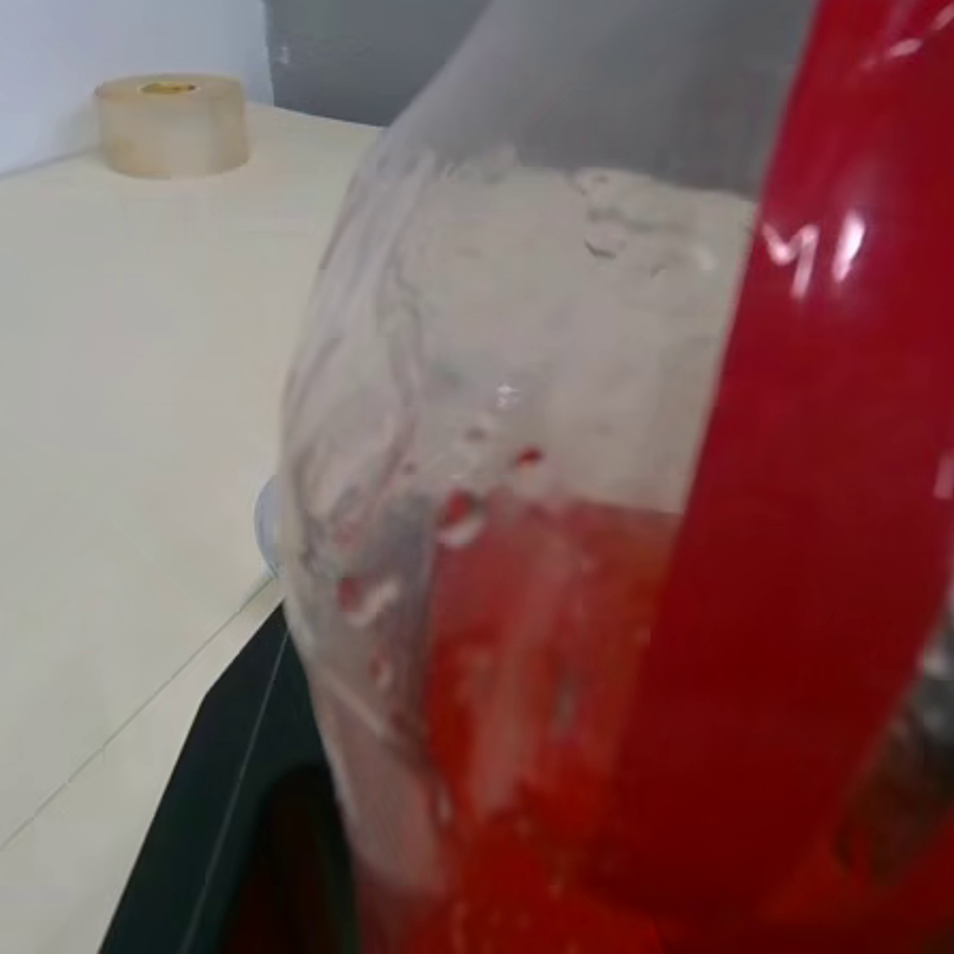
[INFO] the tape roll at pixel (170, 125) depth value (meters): 0.59
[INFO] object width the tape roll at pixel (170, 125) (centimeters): 11
